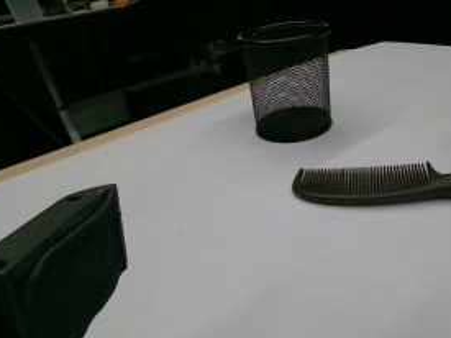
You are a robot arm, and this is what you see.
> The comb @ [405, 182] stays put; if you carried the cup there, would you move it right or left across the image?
right
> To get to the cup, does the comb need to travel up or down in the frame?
up
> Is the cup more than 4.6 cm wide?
Yes
